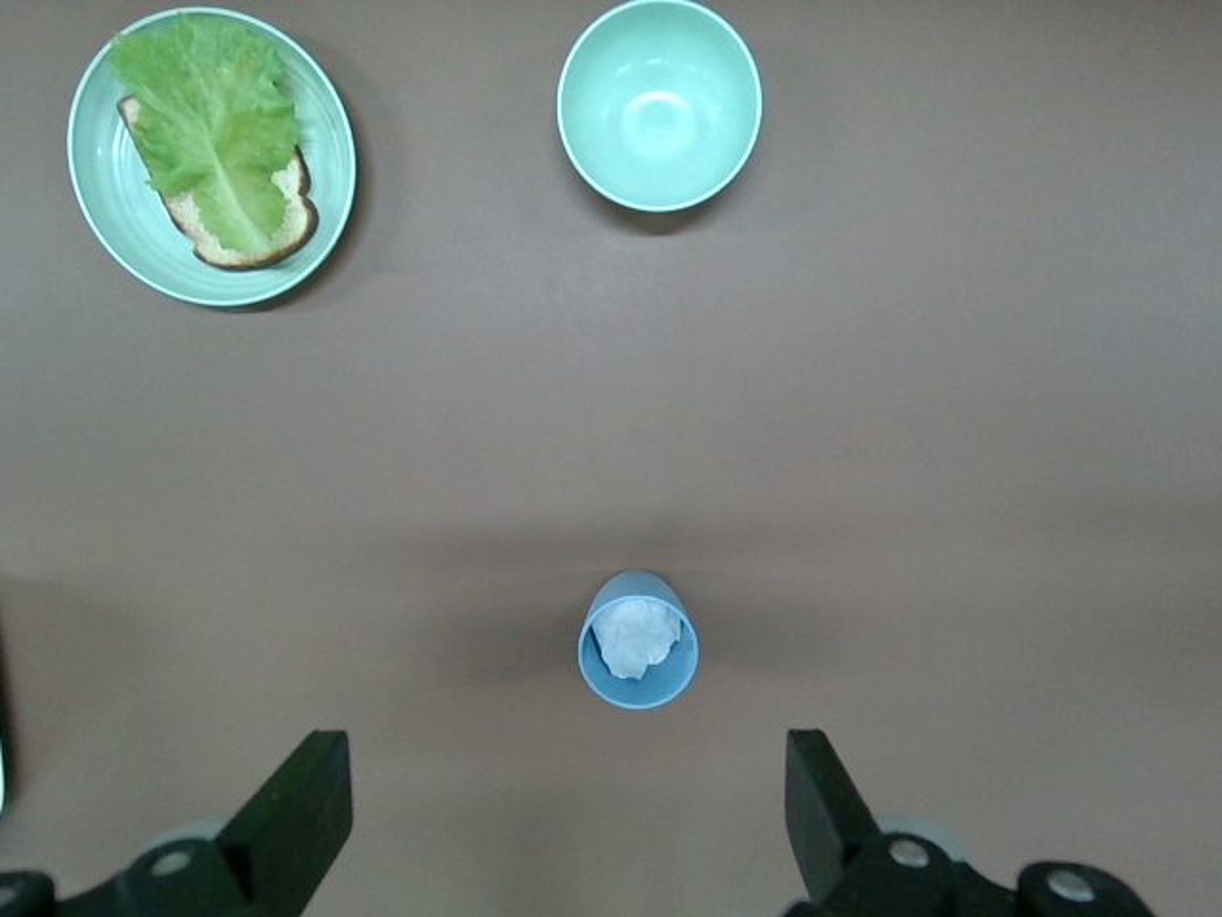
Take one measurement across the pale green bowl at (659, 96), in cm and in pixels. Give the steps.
Actual size ≈ 13.7 cm
Edge pixels: (558, 106), (760, 106)
Apparent size = 760 - 558 = 202 px
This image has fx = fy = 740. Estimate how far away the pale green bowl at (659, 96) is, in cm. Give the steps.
Distance = focal length · actual size / apparent size = 740 · 13.7 / 202 = 50.2 cm
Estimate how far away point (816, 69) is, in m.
0.534
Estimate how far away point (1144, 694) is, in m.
0.611
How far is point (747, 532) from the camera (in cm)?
58.6
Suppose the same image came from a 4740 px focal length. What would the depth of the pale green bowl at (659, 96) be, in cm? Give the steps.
Distance = focal length · actual size / apparent size = 4740 · 13.7 / 202 = 321.5 cm
